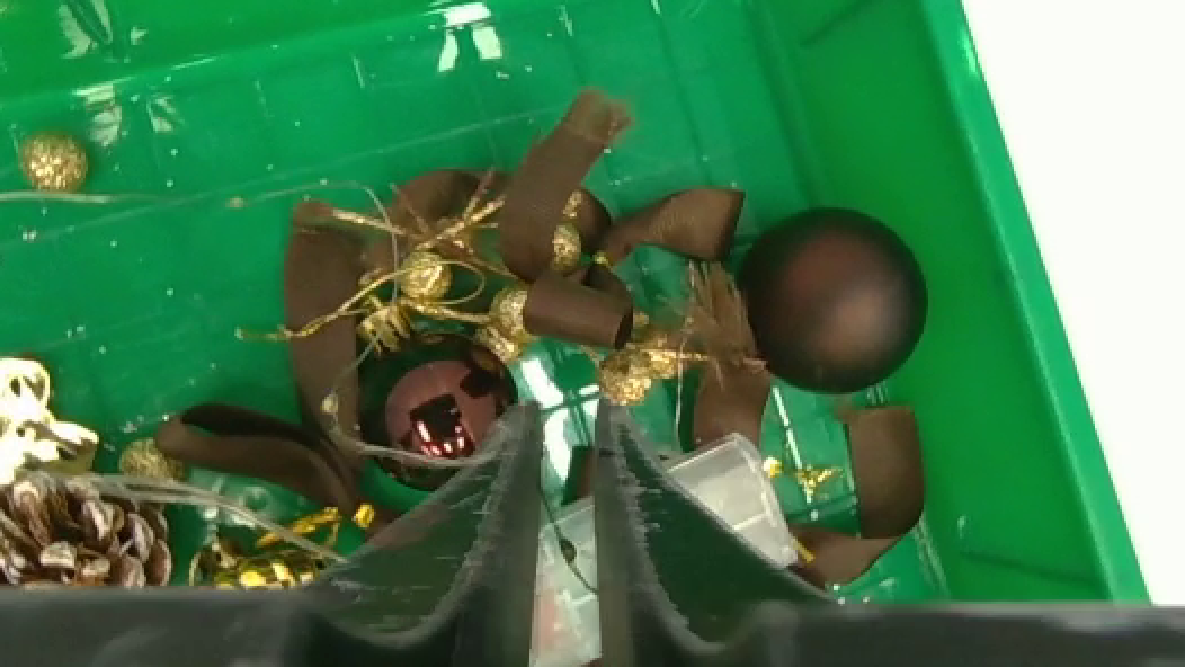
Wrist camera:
For the dark red bauble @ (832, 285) to be deleted by the crop, which half of the frame should be trimmed off, left or right?
=> right
Panning which way, left or right, would carry the pinecone out of view before it ever reaches the centre?
=> right
To correct an aim that landed on the pinecone when the dark red bauble was the target, which way in the image should it move, left or right?
=> right
